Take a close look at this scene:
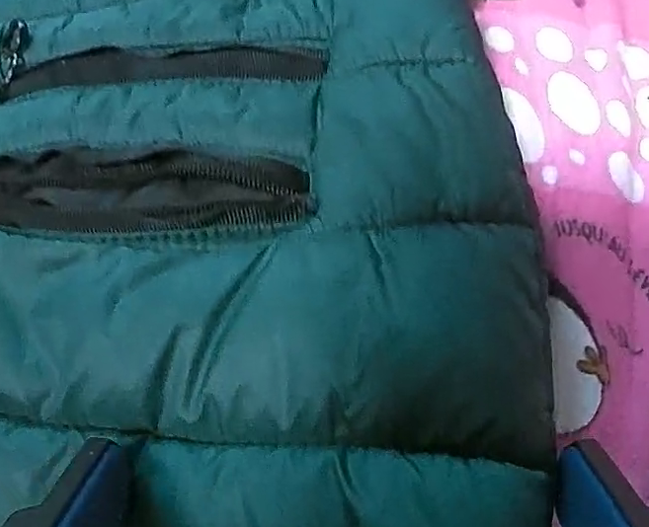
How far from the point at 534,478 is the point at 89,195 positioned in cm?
11.7

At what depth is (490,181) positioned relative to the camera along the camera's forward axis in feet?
0.414

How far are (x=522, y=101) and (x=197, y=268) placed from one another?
0.351ft

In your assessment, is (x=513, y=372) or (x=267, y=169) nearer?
(x=513, y=372)

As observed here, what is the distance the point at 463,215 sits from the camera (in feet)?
0.402

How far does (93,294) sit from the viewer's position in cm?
12.5

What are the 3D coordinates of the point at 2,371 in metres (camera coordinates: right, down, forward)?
(-0.073, 0.024, 0.123)

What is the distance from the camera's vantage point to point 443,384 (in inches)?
4.22

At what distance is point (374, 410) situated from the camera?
0.352ft

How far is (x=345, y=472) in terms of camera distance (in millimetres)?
104

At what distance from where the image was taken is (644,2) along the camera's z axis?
0.197m

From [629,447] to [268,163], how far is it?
0.108 meters

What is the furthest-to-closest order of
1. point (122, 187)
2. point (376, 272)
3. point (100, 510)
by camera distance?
point (122, 187) > point (376, 272) > point (100, 510)

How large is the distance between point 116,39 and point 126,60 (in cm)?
1.4

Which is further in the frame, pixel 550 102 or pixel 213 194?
pixel 550 102

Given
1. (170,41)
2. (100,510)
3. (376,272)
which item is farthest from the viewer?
(170,41)

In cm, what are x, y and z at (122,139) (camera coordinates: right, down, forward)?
(-5.2, -3.2, 14.9)

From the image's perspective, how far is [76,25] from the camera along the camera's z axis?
183 mm

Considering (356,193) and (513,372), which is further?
(356,193)

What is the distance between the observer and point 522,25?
0.610 feet

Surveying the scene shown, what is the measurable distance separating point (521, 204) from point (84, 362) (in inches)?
3.87

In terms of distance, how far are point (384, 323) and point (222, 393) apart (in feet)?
0.110

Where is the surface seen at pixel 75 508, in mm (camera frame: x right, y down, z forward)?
(-40, 39, 87)
